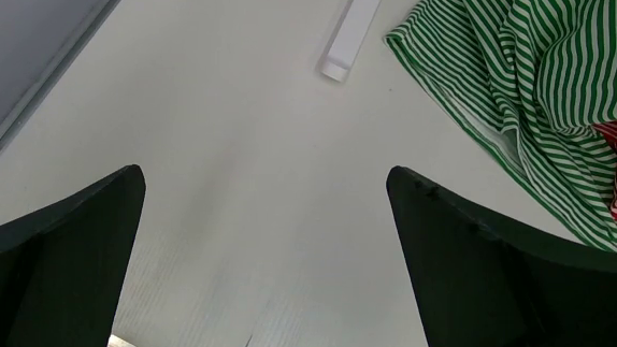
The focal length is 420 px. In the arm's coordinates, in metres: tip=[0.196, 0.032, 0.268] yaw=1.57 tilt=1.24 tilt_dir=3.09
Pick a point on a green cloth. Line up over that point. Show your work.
Green cloth: pixel (511, 42)
Spot straight below the gripper: (230, 245)
Error right in the picture ≈ 0.287 m
Error up in the picture ≈ 0.213 m
Picture right, in the arm's axes = (cos(yaw), sin(yaw)) = (cos(1.57), sin(1.57)) = (0.001, 1.000)
Picture up, in the arm's axes = (-sin(yaw), cos(yaw)) = (-1.000, 0.001)
Move = error right × picture right + error up × picture up = 0.287 × (0.001, 1.000) + 0.213 × (-1.000, 0.001) = (-0.213, 0.287) m
Target = tip + move = (0.196, 0.032) + (-0.213, 0.287) = (-0.017, 0.319) m
Distance to move = √((-0.213)² + 0.287²) = 0.357 m
Lined up to begin with (within 0.02 m)? 0.357 ≥ 0.02, so no
